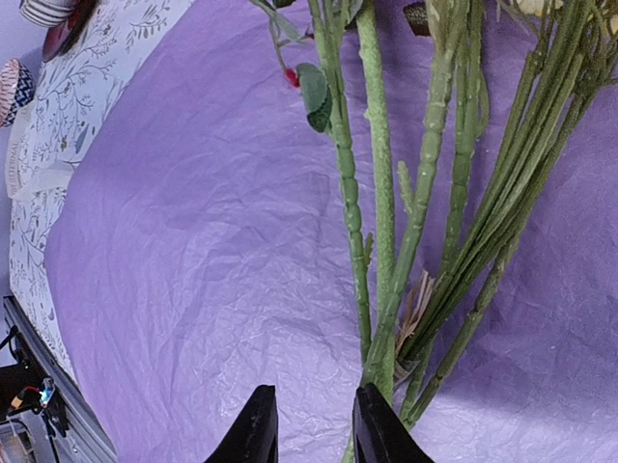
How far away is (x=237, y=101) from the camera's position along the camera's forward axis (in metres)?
0.162

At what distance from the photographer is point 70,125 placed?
0.265 meters

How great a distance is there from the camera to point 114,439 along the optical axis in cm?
22.5

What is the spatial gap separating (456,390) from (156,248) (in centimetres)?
17.6

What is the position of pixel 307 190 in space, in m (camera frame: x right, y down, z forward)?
(-0.001, -0.017, 0.142)

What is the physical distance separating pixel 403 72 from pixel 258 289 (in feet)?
0.384

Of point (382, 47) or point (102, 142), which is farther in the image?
point (102, 142)

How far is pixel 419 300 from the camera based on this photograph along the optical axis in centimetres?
9.7

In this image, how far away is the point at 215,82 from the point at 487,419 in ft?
0.701

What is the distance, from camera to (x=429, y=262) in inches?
4.63

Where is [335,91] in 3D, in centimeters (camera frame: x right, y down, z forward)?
(0.9, -4.8, 10.6)

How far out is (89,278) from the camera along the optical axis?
0.753ft

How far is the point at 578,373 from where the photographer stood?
3.47 inches

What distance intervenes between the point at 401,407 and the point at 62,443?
500 millimetres

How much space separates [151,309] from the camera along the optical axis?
0.619 ft

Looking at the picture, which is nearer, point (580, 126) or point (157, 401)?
point (580, 126)

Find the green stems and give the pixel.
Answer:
[381,241]

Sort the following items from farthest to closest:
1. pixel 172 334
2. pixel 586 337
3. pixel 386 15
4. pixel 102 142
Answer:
pixel 102 142, pixel 172 334, pixel 386 15, pixel 586 337
